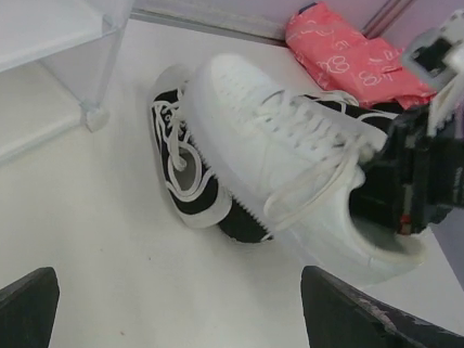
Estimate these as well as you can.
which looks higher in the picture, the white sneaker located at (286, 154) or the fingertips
the white sneaker located at (286, 154)
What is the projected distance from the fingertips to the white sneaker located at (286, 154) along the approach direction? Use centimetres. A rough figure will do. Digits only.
22
